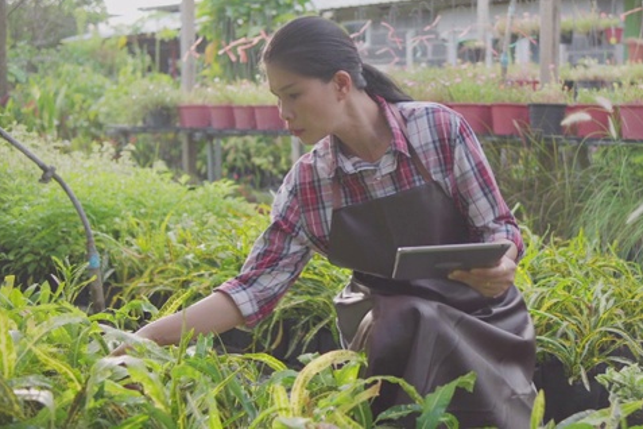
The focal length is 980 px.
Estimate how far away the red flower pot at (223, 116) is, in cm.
798.8
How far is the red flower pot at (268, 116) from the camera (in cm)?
768.4
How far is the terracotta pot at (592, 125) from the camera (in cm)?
584.8
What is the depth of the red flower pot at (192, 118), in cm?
815.6
